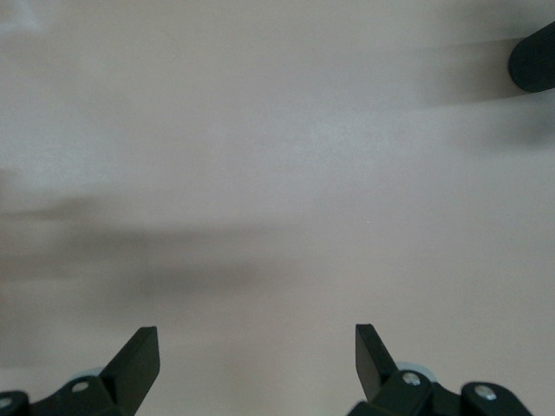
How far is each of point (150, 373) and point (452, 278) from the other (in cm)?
61.2

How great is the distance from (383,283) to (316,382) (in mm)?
233

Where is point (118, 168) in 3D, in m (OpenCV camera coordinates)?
(-0.296, -0.075, 0.613)

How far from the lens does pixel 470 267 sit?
616 mm

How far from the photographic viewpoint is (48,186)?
0.619 m

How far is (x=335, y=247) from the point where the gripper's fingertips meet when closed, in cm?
46.9

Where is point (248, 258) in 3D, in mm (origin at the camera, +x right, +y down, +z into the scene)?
(-58, 92, 625)

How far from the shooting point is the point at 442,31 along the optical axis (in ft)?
1.884

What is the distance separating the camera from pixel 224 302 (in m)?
0.635

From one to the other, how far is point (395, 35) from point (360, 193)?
279 millimetres

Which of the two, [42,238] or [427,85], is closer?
[427,85]

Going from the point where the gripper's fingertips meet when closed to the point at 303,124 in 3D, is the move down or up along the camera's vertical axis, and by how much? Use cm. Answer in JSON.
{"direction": "up", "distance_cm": 21.1}

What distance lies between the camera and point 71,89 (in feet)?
1.967

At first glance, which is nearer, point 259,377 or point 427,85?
point 427,85

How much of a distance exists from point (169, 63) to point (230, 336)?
515mm

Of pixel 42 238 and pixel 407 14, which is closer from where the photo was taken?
pixel 407 14

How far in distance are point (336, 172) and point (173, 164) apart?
29.4 centimetres

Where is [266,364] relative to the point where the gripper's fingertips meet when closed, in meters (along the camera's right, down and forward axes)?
(-0.014, 0.240, 0.483)

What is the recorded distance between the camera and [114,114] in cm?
60.3

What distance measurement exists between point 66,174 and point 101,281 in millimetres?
210

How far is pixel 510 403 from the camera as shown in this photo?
3.63 inches

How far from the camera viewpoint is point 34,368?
25.94 inches

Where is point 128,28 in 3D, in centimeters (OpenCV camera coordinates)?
(-26.6, -32.0, 58.6)

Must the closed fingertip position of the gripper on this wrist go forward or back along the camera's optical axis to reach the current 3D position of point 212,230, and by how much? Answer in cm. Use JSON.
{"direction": "forward", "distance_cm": 45.7}

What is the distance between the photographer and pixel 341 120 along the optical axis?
0.594 meters
